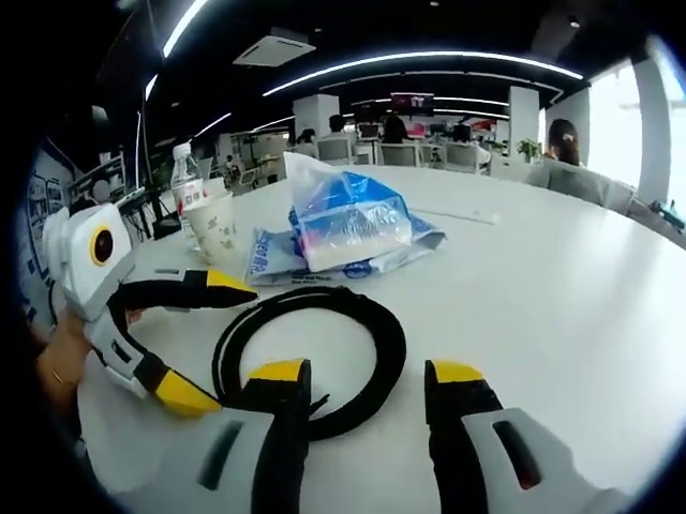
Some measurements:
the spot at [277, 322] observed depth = 17 centimeters
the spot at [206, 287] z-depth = 16 centimeters
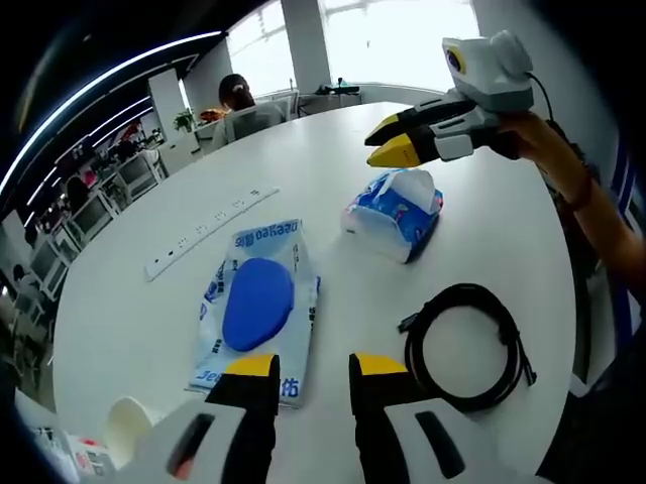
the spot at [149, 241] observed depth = 35 centimeters
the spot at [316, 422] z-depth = 13 centimeters
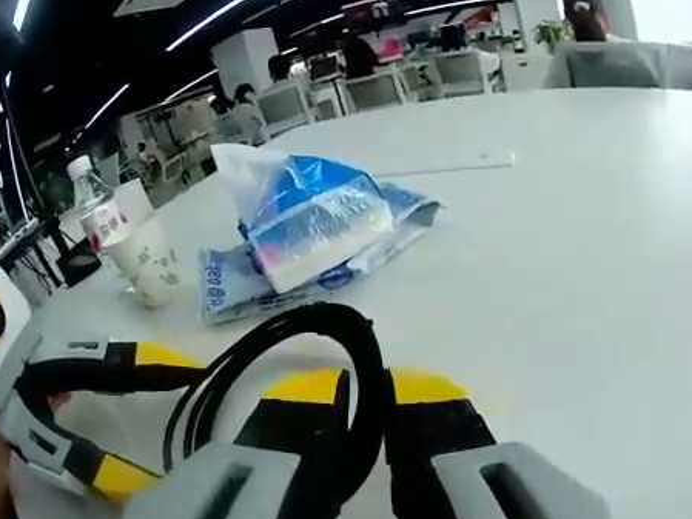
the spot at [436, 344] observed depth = 18 centimeters
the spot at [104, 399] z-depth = 20 centimeters
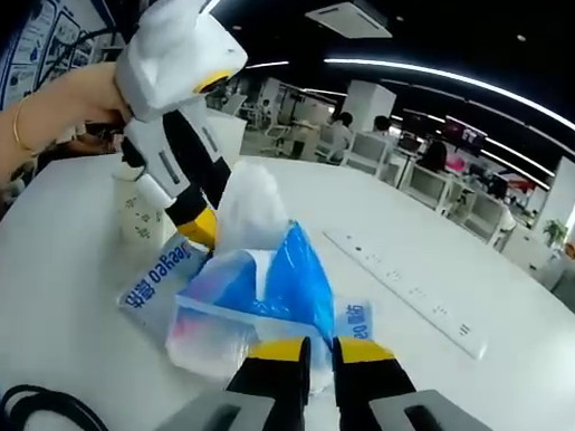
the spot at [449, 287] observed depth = 30 centimeters
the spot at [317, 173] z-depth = 76 centimeters
